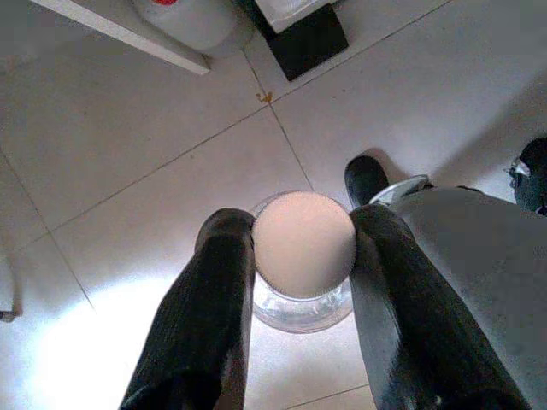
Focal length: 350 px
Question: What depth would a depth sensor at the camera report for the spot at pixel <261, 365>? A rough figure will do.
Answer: Approximately 72 cm.

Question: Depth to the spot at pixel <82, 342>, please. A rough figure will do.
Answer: Approximately 80 cm.

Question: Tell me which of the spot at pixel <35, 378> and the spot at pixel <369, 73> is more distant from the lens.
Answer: The spot at pixel <35, 378>.

